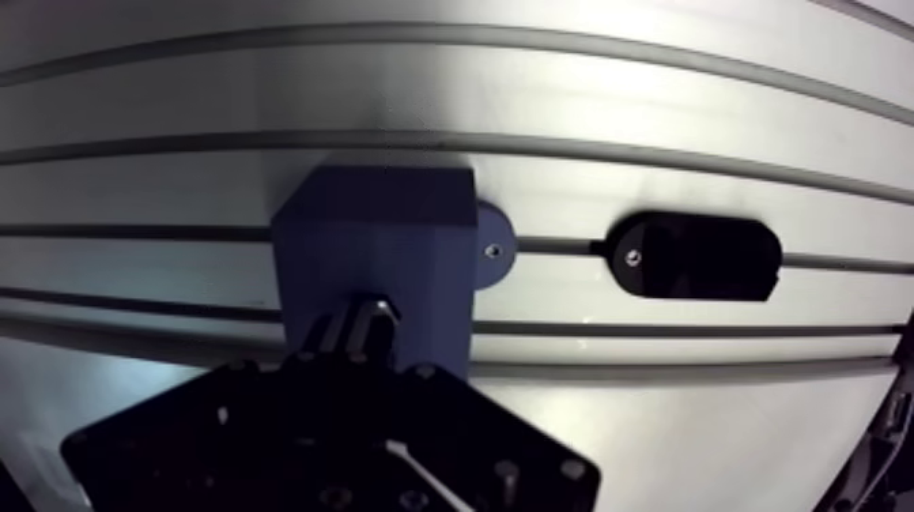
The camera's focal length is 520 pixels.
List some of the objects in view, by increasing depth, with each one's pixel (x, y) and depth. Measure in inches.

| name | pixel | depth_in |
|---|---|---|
| black plastic part | [312, 433] | 4.0 |
| black plastic part | [650, 253] | 9.6 |

